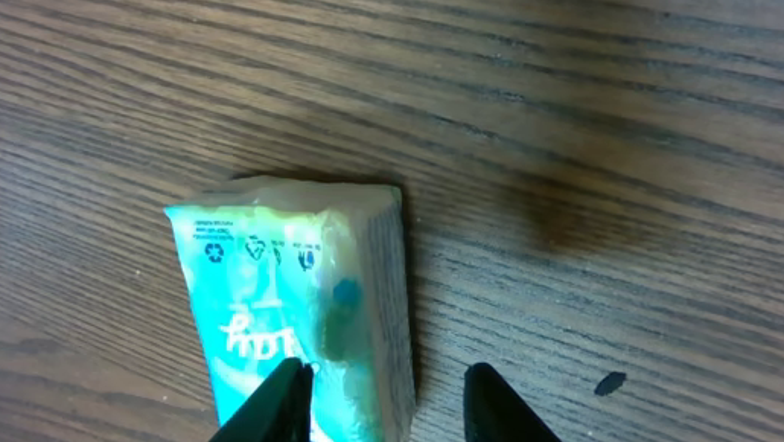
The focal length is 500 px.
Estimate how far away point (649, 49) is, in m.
0.093
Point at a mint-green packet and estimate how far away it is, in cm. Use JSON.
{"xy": [290, 244], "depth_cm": 10.3}
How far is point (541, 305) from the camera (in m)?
0.118
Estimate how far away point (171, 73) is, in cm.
13.0
